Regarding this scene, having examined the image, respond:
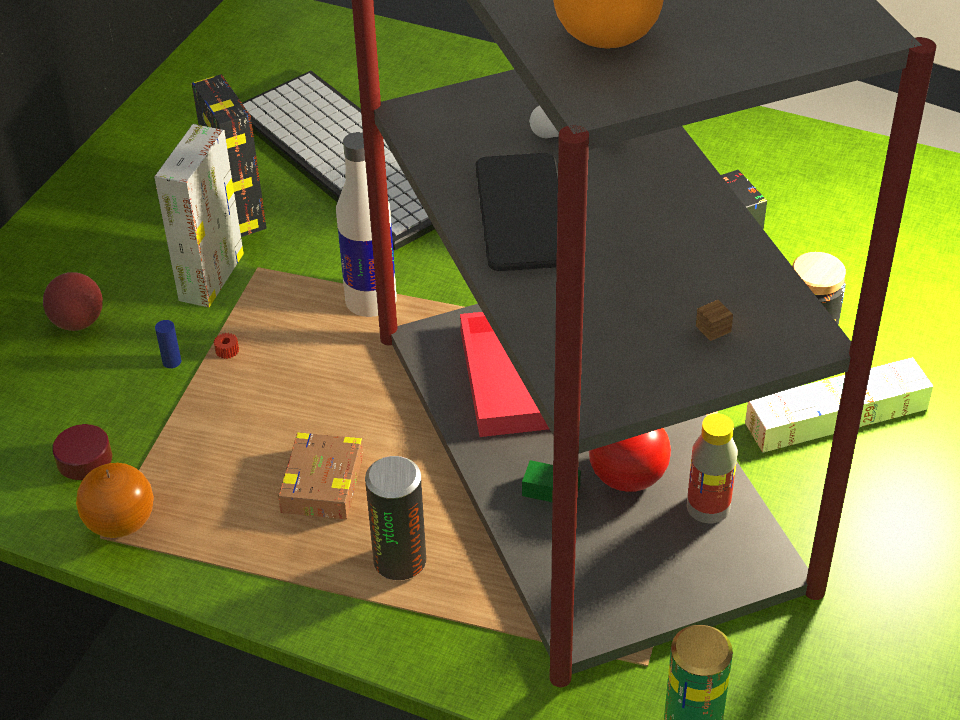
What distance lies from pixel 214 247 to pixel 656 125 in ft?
2.926

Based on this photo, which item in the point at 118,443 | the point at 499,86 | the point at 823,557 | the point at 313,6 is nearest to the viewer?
the point at 823,557

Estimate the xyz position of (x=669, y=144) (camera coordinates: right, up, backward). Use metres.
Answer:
(0.183, 0.209, -1.642)

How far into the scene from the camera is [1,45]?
1.985 m

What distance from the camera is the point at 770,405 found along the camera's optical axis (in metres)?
1.796

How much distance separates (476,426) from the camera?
1807 mm

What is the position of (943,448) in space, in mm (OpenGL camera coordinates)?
(491, -94, -1798)

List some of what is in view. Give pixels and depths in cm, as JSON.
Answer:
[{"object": "phone", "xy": [519, 210], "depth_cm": 156.3}, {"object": "ball", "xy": [72, 301], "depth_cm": 190.6}]

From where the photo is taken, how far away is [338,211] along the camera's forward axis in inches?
73.57

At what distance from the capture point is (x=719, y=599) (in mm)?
1640

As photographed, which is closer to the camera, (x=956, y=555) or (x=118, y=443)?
(x=956, y=555)

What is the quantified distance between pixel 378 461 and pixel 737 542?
0.370 metres

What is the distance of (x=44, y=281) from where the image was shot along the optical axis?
79.27 inches

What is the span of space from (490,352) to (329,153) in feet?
1.380

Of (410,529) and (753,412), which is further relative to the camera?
(753,412)

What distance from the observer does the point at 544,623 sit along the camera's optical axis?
1.623 m

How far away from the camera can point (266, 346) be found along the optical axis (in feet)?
6.313

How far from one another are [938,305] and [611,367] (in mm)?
676
